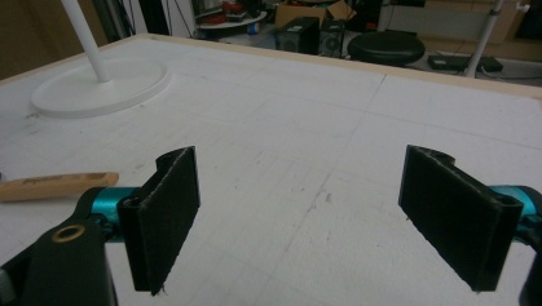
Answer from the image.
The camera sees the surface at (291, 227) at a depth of 9 in.
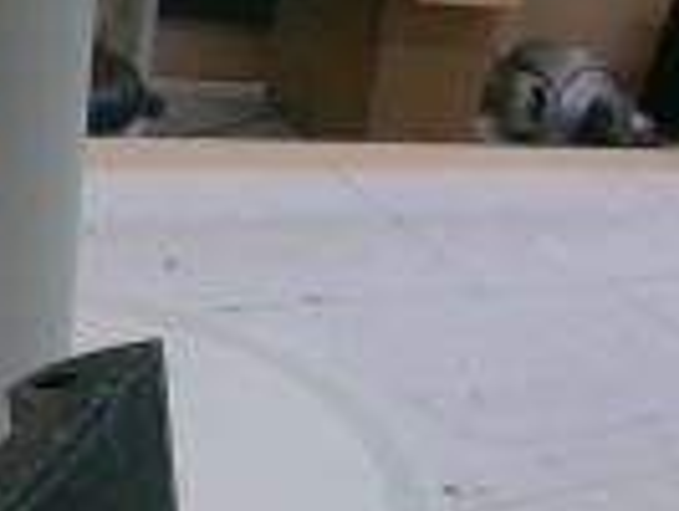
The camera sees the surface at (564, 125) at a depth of 103 in.
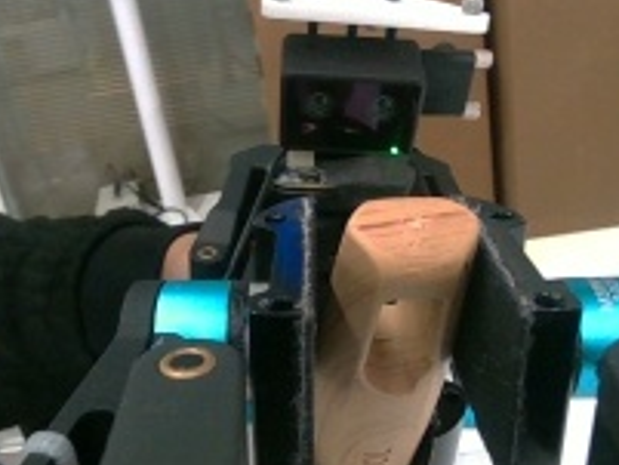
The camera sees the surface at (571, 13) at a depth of 62 in.
